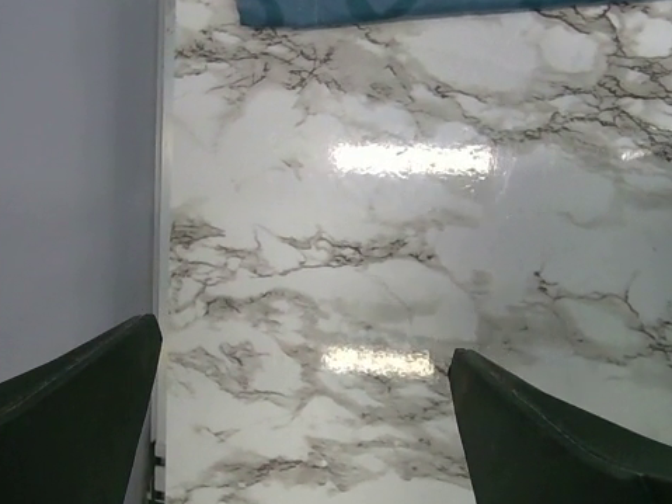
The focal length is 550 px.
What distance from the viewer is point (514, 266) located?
34.5cm

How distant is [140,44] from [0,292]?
19.5 centimetres

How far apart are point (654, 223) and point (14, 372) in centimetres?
37.5

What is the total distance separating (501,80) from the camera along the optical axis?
336mm

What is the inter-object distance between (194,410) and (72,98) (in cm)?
22.6

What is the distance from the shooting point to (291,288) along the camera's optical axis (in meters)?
0.374

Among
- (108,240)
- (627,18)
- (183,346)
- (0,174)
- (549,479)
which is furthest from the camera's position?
(183,346)

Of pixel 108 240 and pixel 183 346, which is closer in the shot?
pixel 108 240

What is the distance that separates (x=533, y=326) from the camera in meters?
0.346

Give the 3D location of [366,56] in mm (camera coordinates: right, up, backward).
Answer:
(19, 121, -350)

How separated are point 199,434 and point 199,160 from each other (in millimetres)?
199

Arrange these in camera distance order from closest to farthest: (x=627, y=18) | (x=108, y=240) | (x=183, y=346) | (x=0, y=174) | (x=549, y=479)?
(x=549, y=479)
(x=0, y=174)
(x=627, y=18)
(x=108, y=240)
(x=183, y=346)

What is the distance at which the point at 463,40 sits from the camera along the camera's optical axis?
13.32 inches

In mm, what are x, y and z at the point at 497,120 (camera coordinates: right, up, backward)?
(97, 79, -339)

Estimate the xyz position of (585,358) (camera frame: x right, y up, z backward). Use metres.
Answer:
(0.156, -0.067, -0.342)

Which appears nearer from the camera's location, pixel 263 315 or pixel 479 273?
pixel 479 273

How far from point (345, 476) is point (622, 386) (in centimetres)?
19.1

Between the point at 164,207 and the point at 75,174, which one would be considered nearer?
the point at 75,174

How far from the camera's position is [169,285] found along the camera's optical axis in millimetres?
391

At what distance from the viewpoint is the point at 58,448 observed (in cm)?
9.3

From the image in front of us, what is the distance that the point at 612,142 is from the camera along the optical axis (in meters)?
0.328

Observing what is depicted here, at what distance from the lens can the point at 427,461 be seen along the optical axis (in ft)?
1.205

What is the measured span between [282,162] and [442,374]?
175 millimetres
